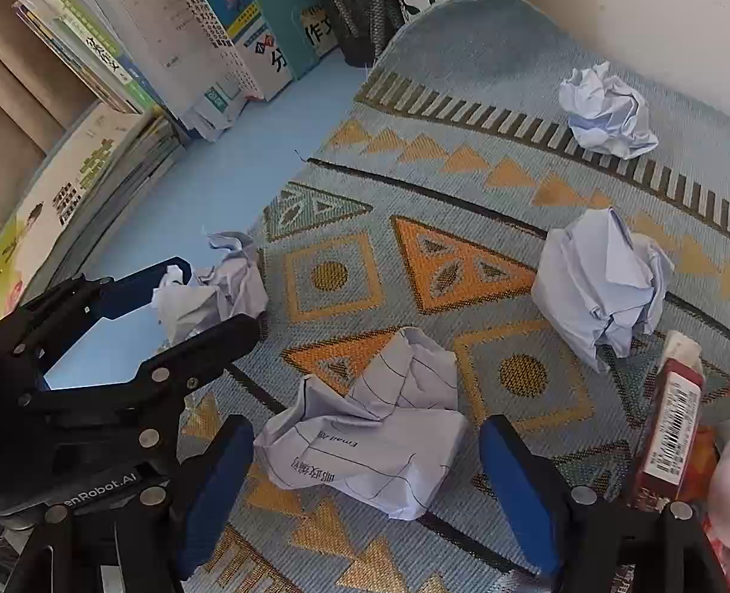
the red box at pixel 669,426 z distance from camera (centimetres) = 7
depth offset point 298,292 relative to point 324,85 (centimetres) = -10
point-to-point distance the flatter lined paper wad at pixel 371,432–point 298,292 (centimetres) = 9
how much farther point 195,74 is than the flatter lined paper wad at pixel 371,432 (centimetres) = 13
